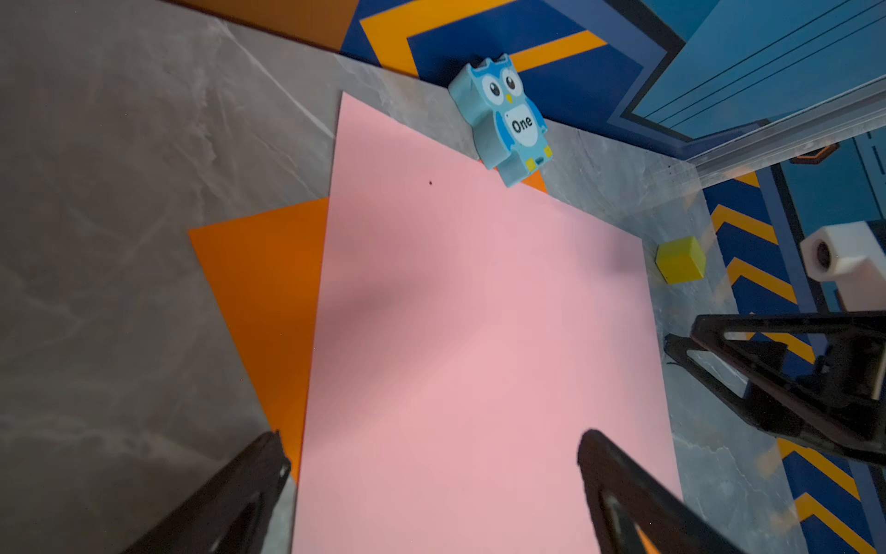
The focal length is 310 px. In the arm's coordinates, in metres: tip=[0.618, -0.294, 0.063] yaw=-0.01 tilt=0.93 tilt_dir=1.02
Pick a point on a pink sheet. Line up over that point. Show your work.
Pink sheet: pixel (487, 345)
Spot straight below the gripper: (380, 429)
Error right in the image ≈ 0.061 m
Error up in the image ≈ 0.034 m
Image right, in the arm's axes = (cos(yaw), sin(yaw)) = (cos(-0.01), sin(-0.01)) = (1.000, -0.010)
Image up, in the arm's axes = (-sin(yaw), cos(yaw)) = (0.010, 1.000)
Move = error right × image right + error up × image up = 0.061 × (1.000, -0.010) + 0.034 × (0.010, 1.000) = (0.061, 0.033) m
Target = tip + move = (0.618, -0.294) + (0.061, 0.033) = (0.679, -0.261) m
Distance to move = √(0.061² + 0.033²) = 0.069 m
Lined up already (within 0.02 m)? 0.069 ≥ 0.02, so no
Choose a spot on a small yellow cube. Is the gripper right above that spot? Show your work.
Small yellow cube: pixel (681, 260)
Spot straight below the gripper: (380, 429)
Error right in the image ≈ 0.296 m
Error up in the image ≈ 0.115 m
Image right, in the arm's axes = (cos(yaw), sin(yaw)) = (cos(-0.01), sin(-0.01)) = (1.000, -0.010)
Image up, in the arm's axes = (-sin(yaw), cos(yaw)) = (0.010, 1.000)
Move = error right × image right + error up × image up = 0.296 × (1.000, -0.010) + 0.115 × (0.010, 1.000) = (0.297, 0.112) m
Target = tip + move = (0.618, -0.294) + (0.297, 0.112) = (0.915, -0.182) m
Distance to move = √(0.297² + 0.112²) = 0.317 m
Lined up (within 0.02 m)? 0.317 ≥ 0.02, so no
